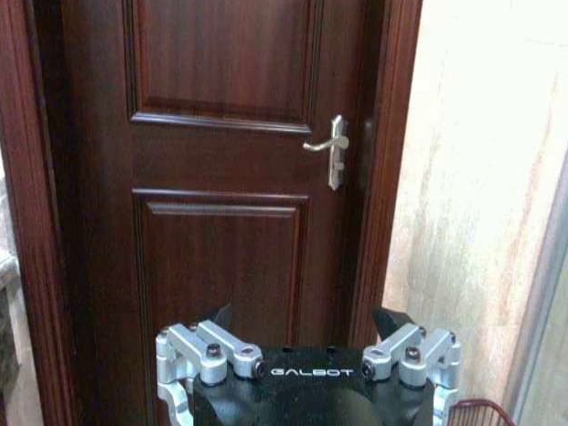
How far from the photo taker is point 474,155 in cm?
78.2

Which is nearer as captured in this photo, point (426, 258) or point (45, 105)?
point (45, 105)

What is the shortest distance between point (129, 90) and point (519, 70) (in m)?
0.974

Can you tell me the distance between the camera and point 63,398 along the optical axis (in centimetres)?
76.8

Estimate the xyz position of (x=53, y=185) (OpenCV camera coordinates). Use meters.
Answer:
(-0.507, -0.046, 0.664)

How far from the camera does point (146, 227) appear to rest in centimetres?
80.9

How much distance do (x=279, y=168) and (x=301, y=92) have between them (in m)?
0.161

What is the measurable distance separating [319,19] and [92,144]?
24.15 inches

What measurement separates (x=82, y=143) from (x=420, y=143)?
84.1cm

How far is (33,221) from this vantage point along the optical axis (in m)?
0.666

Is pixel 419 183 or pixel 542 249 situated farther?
pixel 542 249

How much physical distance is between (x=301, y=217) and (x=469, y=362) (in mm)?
646

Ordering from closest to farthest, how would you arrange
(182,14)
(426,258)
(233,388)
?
(233,388), (182,14), (426,258)

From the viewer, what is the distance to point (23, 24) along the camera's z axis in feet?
1.934

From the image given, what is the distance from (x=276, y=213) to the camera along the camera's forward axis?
85.0 cm

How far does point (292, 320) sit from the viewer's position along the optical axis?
935mm

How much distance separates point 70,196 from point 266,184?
1.563 ft

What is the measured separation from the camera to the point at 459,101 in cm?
74.4

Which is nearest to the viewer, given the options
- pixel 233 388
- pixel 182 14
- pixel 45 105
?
pixel 233 388

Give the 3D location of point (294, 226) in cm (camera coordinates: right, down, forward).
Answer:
(3.3, 2.8, 86.6)

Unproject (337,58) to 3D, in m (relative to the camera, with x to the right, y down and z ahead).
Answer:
(0.140, -0.304, 0.779)

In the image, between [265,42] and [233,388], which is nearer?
[233,388]

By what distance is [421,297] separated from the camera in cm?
85.7
